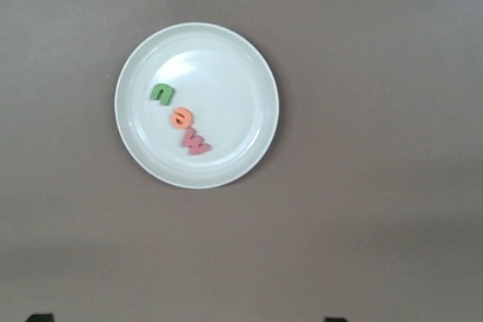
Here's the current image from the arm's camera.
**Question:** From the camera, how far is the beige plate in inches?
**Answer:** 21.8 in.

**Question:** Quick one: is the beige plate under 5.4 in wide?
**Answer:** no

